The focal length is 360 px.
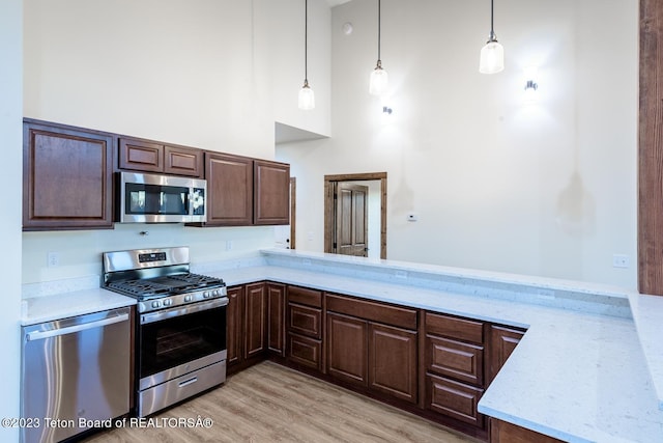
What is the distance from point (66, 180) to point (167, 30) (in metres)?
1.83

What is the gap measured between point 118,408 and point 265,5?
4.43 m

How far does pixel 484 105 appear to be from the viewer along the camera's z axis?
172 inches

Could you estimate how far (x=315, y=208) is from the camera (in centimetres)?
592

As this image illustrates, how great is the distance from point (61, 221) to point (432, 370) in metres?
2.74

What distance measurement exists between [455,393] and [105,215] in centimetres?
279

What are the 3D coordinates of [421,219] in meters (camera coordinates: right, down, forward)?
(1.23, -0.03, 4.88)

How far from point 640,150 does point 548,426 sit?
178cm

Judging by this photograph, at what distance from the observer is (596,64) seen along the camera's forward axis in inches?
147

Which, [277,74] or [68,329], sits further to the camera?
[277,74]

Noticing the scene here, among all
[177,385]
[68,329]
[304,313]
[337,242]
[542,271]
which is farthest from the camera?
[337,242]

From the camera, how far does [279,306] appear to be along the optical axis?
136 inches

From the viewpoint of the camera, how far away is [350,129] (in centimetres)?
546

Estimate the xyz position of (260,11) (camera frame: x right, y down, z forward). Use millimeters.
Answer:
(-859, -2532, 4305)

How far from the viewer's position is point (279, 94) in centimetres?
460

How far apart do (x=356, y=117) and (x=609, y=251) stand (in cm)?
357

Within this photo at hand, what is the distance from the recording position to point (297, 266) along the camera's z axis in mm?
3986

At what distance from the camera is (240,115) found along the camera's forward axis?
411 centimetres

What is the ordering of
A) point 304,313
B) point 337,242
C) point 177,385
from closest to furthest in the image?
point 177,385
point 304,313
point 337,242

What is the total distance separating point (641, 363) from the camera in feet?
5.30

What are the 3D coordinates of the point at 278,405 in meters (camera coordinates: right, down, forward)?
(-0.42, 1.44, 2.79)

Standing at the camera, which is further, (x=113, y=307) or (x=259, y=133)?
(x=259, y=133)

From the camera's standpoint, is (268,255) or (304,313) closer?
(304,313)
